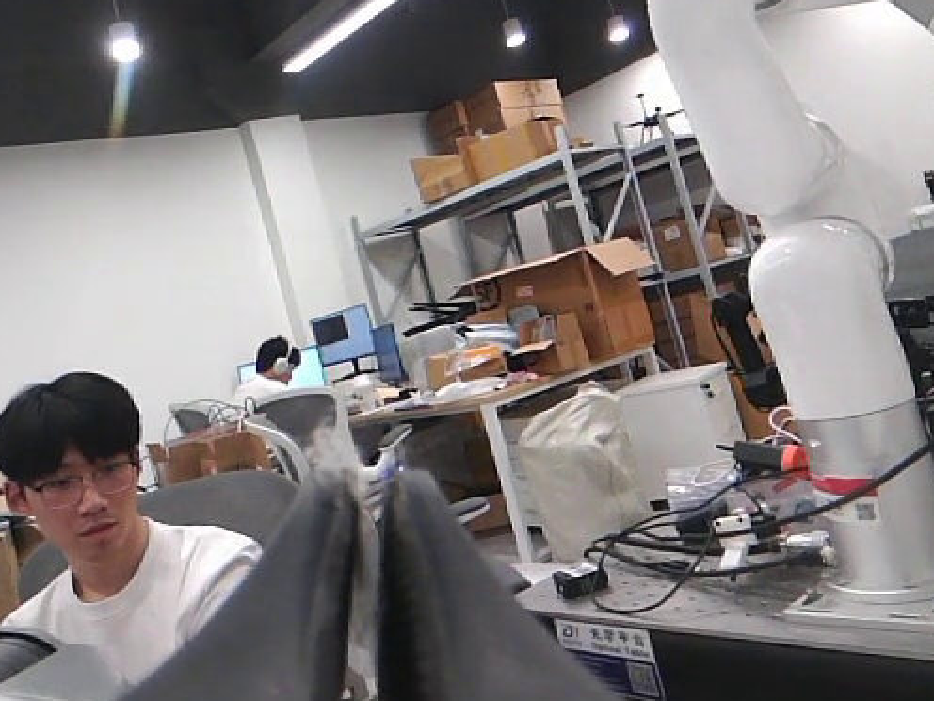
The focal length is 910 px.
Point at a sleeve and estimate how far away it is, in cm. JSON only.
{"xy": [223, 562], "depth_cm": 114.3}
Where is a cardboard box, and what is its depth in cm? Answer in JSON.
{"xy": [590, 283], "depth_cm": 388.5}
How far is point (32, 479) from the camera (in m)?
1.065
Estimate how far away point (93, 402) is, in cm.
109.3
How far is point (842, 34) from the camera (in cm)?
514.5
